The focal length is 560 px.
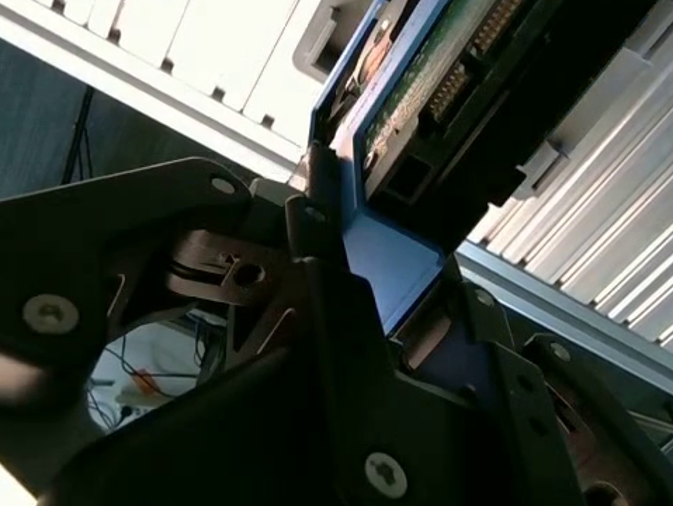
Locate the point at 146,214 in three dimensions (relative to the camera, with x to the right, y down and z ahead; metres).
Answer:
(-0.031, -0.006, 0.092)

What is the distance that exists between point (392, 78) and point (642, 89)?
1.027 feet

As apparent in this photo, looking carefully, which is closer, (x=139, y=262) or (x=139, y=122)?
(x=139, y=262)

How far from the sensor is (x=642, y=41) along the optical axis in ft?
1.14

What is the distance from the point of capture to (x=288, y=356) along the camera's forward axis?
8.3 cm

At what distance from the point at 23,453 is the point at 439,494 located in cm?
5.1

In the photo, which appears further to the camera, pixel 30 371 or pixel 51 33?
pixel 51 33

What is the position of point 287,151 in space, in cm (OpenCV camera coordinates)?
(-3.7, -7.7, 41.8)

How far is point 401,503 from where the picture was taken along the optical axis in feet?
0.21

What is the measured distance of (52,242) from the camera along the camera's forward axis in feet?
0.26

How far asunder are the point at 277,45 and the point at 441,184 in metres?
0.29

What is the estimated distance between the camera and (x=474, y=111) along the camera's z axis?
112 mm

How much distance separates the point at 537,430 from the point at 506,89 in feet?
0.21

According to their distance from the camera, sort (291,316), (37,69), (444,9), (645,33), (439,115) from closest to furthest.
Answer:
(291,316) → (439,115) → (444,9) → (645,33) → (37,69)

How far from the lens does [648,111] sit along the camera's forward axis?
394mm

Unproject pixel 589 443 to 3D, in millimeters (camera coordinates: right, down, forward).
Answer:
(49, 37, 108)

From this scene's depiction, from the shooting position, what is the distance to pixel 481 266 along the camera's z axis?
0.47m

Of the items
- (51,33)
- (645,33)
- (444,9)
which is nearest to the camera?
(444,9)

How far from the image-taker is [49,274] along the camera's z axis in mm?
73

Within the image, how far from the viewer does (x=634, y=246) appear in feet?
1.49

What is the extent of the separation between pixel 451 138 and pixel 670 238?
16.29 inches

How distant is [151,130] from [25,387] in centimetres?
127.7

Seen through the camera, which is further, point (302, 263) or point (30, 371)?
point (302, 263)
